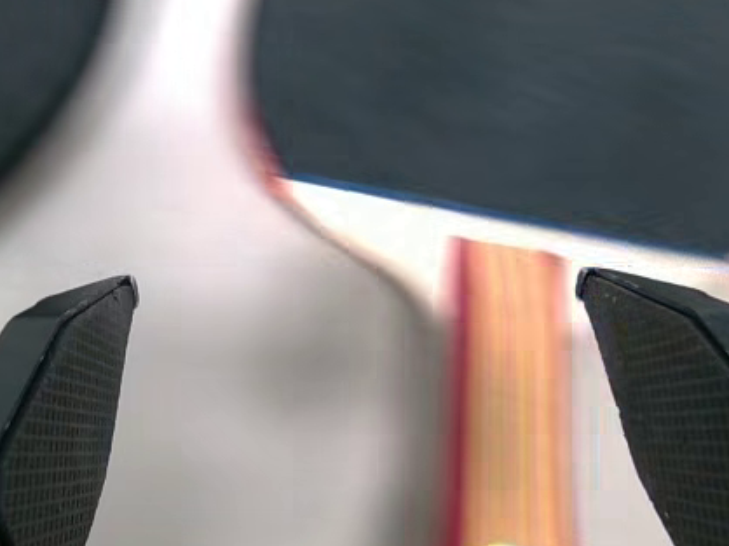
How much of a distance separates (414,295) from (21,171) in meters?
0.112

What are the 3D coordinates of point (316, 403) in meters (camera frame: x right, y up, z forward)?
(-0.012, -0.032, 0.168)

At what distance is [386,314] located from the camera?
181mm

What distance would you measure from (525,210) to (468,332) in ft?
0.156

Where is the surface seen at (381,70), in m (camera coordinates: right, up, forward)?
(0.005, 0.061, 0.203)

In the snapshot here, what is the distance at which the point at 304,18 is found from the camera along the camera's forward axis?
0.674 feet

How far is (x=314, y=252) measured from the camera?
0.184 meters

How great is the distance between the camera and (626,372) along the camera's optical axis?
0.323 ft

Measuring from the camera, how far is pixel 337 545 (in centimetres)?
15.5

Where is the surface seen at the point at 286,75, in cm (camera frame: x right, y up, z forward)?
(-2.3, 5.8, 19.7)

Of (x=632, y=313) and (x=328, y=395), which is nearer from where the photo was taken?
(x=632, y=313)

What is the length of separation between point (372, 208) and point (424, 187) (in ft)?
0.052

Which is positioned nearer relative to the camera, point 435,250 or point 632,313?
point 632,313

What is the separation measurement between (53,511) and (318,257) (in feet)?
0.396

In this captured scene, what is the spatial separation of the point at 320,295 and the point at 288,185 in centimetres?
3.4

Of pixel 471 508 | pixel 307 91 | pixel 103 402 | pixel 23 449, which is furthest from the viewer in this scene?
pixel 307 91

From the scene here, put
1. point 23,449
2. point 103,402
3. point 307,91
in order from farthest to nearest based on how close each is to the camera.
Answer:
point 307,91
point 103,402
point 23,449

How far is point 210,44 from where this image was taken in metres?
0.206

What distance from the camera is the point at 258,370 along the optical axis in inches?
6.59

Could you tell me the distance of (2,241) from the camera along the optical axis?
0.166 meters

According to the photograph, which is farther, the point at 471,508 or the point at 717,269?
the point at 717,269

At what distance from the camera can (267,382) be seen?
16.7cm

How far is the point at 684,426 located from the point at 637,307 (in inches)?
0.69
